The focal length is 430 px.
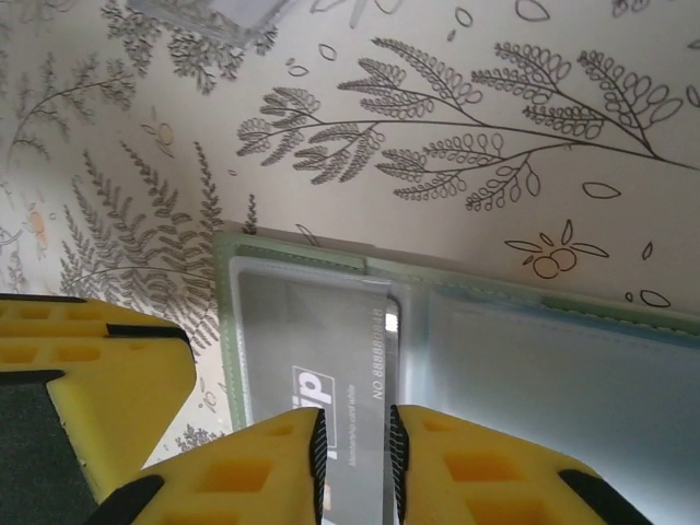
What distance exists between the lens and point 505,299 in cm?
9.7

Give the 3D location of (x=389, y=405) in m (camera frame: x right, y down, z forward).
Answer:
(0.010, 0.039, 0.117)

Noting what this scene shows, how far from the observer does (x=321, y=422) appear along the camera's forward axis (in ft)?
0.283

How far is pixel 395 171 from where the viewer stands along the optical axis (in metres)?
0.105

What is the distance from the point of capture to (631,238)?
0.268 feet

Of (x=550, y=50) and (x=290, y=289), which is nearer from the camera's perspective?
(x=550, y=50)

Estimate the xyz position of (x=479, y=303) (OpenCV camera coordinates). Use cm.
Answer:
(2.9, 1.0, 9.9)

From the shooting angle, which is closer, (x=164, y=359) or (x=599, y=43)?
(x=599, y=43)

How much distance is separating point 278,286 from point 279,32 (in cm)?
7.1

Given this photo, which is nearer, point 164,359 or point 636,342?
point 636,342

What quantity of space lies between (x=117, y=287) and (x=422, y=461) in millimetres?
174

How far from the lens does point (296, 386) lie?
0.448 feet

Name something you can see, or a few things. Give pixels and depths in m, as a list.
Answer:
- grey card (318, 329): 0.125 m
- card holder (569, 373): 0.089 m

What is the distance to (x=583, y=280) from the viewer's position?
0.290ft

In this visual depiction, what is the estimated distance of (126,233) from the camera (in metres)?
0.177

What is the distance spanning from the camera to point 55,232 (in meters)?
0.213

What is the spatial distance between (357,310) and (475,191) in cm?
4.4

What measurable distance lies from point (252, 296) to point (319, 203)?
0.134 feet
